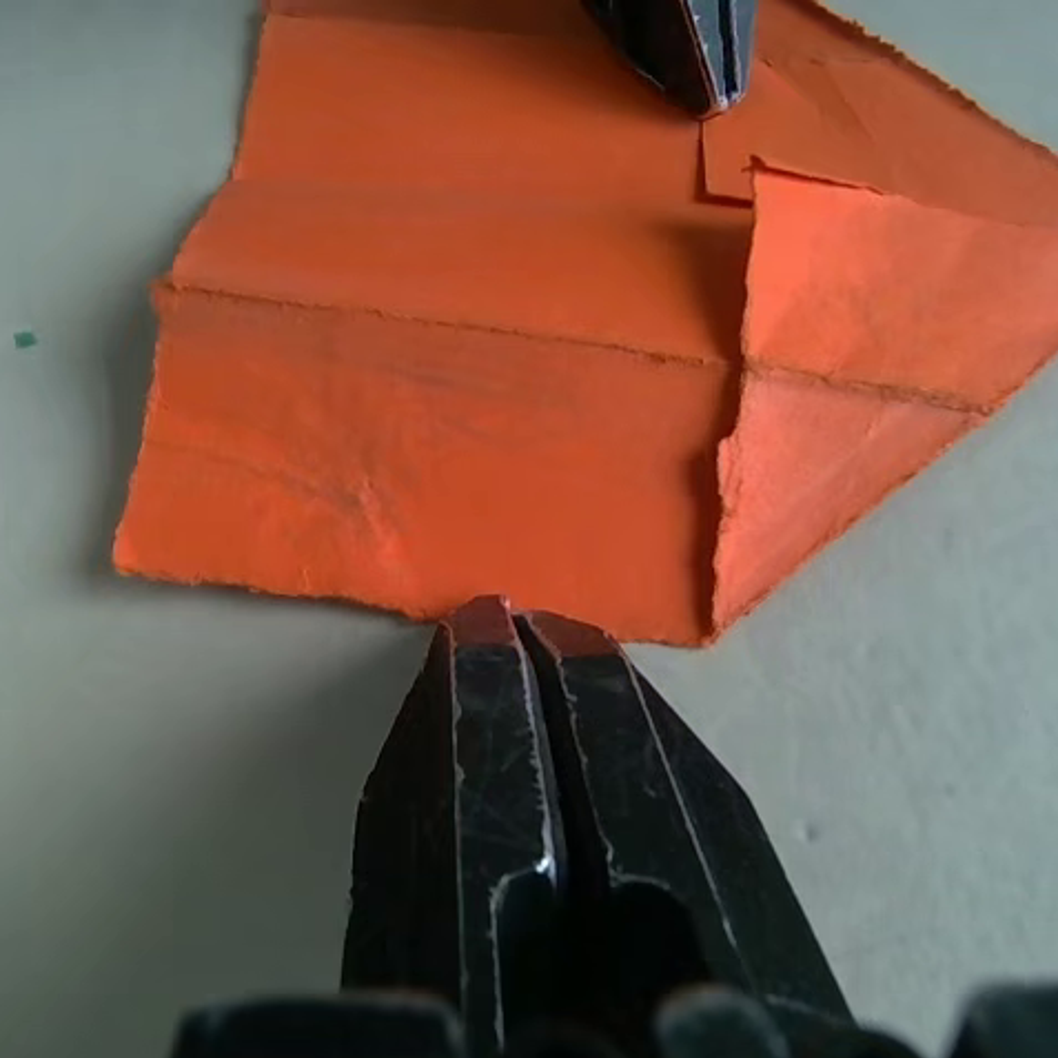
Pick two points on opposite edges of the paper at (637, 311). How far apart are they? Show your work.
Actual size ≈ 12.4 cm
Opposite edges: (175, 265), (1053, 353)
Size in the image = √((1053 - 175)² + (353 - 265)²) = 882 px
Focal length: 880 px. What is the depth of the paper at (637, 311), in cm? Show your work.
Depth = focal length × actual size / size in the image = 880 × 12.4 / 882 = 12.4 cm
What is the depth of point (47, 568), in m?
0.12
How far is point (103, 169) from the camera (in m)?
0.15
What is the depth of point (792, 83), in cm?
14.9
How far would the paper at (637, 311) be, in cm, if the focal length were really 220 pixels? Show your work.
Depth = focal length × actual size / size in the image = 220 × 12.4 / 882 = 3.1 cm
